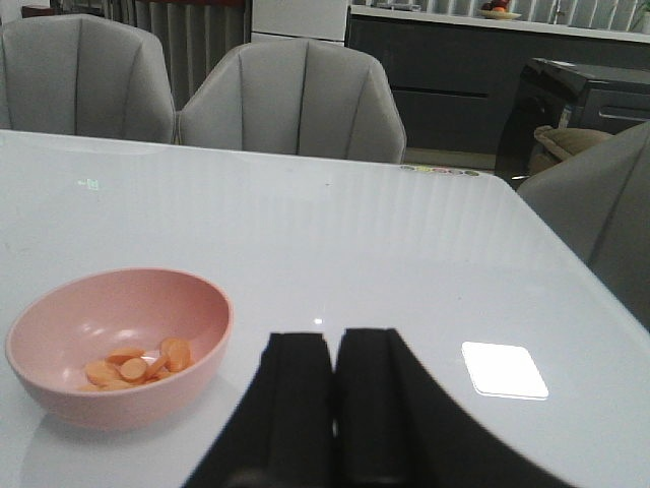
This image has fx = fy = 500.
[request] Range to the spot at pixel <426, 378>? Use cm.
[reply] 9.1
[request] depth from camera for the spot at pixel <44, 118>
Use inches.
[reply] 43.8
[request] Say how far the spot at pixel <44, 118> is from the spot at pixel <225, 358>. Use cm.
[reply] 97.1
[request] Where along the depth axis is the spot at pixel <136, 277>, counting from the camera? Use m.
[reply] 0.372
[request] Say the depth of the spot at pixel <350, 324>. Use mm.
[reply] 437
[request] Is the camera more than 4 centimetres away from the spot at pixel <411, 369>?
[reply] Yes
